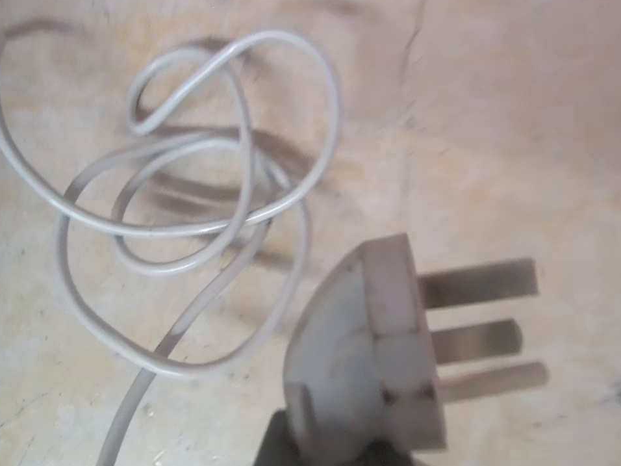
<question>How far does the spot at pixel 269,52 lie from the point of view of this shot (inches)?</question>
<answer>11in</answer>
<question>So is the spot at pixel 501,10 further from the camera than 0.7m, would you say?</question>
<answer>no</answer>
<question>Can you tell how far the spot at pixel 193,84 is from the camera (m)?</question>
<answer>0.29m</answer>
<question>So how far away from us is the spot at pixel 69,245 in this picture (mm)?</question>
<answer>296mm</answer>
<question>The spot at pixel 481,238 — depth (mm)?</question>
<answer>264mm</answer>
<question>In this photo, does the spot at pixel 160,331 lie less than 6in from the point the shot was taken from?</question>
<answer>no</answer>
